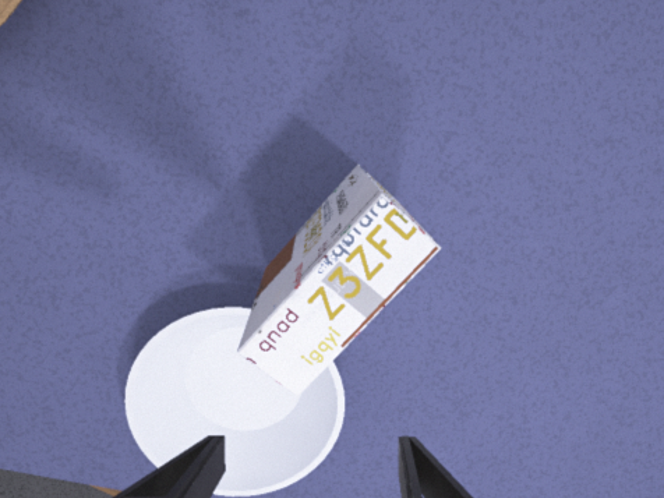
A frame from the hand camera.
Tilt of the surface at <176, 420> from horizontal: 54°
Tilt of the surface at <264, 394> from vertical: 90°
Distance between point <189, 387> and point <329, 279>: 17 cm
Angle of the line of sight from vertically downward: 15°
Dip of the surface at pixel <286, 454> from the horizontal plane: 56°
